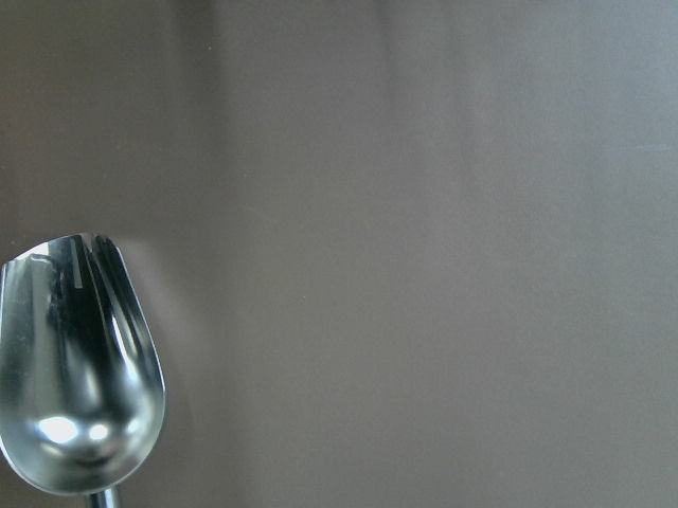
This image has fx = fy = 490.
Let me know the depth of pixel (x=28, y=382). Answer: 28.5 centimeters
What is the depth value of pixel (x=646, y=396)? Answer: 33.4 centimeters
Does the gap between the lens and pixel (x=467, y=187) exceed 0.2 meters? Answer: yes
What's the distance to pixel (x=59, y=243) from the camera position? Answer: 30.1 centimeters
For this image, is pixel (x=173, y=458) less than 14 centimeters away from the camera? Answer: no
